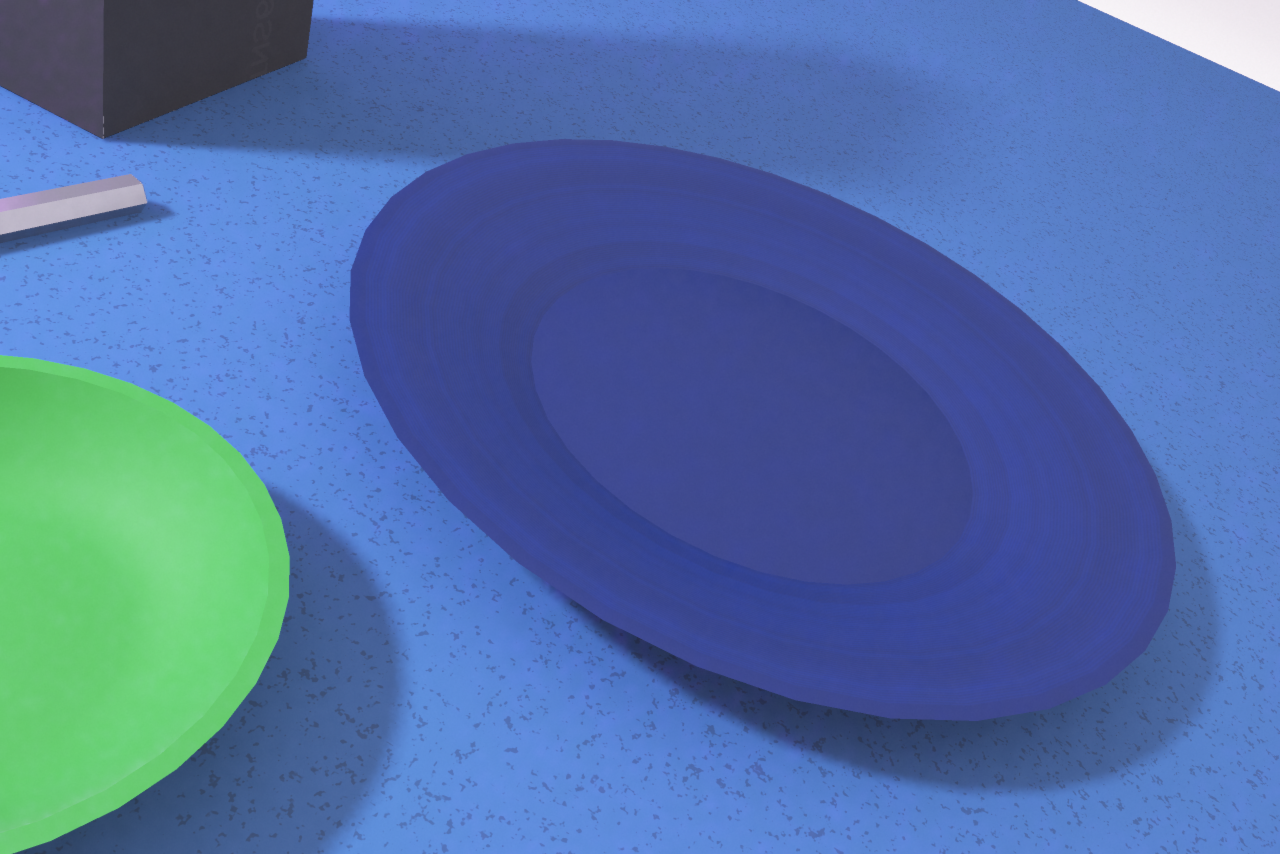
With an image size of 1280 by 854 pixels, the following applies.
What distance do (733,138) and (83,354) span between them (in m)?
0.243

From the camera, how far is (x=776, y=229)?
0.322 meters

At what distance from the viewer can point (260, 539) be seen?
0.566 ft

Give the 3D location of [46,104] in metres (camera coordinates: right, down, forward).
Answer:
(-0.146, -0.079, 0.272)

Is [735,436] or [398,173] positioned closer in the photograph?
[735,436]

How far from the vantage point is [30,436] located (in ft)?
0.602

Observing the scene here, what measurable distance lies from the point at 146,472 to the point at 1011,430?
0.203 m

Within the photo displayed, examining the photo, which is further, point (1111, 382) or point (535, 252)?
point (1111, 382)

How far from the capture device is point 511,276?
267 millimetres

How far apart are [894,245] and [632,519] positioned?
15.0 centimetres

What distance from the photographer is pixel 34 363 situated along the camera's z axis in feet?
0.605

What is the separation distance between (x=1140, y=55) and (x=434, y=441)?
0.633 metres

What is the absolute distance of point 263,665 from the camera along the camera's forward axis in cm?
15.5

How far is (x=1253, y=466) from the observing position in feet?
1.078

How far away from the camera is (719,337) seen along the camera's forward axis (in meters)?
0.284

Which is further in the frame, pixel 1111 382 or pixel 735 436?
pixel 1111 382

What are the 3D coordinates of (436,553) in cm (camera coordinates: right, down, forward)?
(-3.8, 2.3, 20.5)
